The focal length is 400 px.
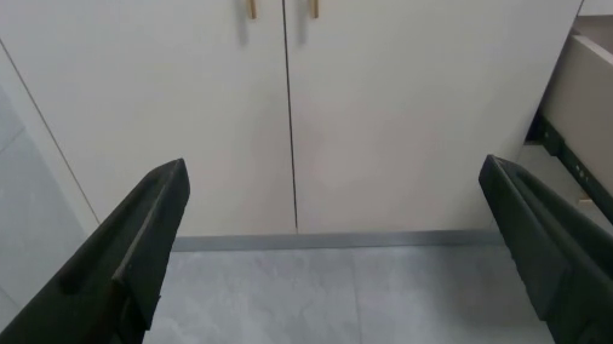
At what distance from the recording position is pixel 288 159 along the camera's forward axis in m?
0.715

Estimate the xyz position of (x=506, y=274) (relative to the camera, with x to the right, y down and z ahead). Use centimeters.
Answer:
(45.9, 23.5, 88.3)

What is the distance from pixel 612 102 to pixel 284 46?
451 mm

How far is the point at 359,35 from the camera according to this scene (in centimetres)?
57.4

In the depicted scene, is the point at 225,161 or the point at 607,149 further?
the point at 225,161

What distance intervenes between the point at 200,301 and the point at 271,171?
13.98 inches

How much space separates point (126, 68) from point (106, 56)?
31 mm

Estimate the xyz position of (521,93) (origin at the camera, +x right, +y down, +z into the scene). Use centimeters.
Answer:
(35.0, -12.7, 63.9)

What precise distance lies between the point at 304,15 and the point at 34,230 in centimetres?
57.0

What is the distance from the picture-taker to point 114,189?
2.438 feet

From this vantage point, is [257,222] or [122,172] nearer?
[122,172]

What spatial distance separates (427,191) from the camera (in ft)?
2.550

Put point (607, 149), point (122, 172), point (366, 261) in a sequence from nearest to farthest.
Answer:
point (607, 149), point (122, 172), point (366, 261)

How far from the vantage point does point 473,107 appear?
2.144 ft

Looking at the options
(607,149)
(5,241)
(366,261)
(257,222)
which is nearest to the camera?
(607,149)

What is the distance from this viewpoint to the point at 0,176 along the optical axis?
0.592 metres

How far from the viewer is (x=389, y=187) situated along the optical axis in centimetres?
76.5

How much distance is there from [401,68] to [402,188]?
25.3cm

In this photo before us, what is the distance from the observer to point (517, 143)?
2.314ft

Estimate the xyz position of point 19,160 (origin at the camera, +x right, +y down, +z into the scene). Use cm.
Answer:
(-46.4, -1.8, 63.4)

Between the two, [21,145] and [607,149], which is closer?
[607,149]

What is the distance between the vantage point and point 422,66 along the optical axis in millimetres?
606

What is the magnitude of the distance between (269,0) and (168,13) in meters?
0.138
